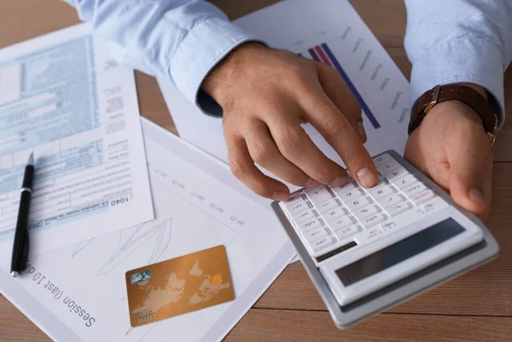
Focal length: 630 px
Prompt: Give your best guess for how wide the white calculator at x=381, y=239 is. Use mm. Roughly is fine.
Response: 140 mm.

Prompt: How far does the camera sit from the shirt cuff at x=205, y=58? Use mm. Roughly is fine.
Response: 587 mm.

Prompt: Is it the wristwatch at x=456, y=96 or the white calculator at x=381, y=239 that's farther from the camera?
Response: The wristwatch.

